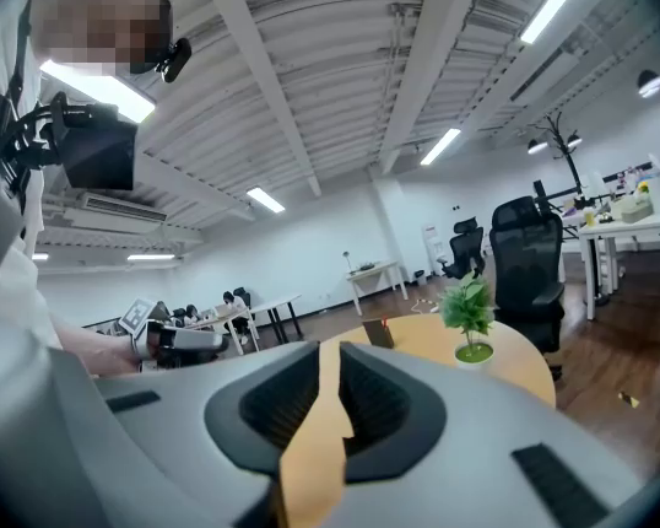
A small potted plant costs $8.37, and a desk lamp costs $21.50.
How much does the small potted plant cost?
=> $8.37
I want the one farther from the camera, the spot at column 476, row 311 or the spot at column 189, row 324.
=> spot at column 189, row 324
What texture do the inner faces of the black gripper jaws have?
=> Ridged
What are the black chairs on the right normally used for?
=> Sitting at a desk
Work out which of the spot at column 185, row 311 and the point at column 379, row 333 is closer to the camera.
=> point at column 379, row 333
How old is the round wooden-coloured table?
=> Can't tell from the photo
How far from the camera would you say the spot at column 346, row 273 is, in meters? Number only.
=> 4.33
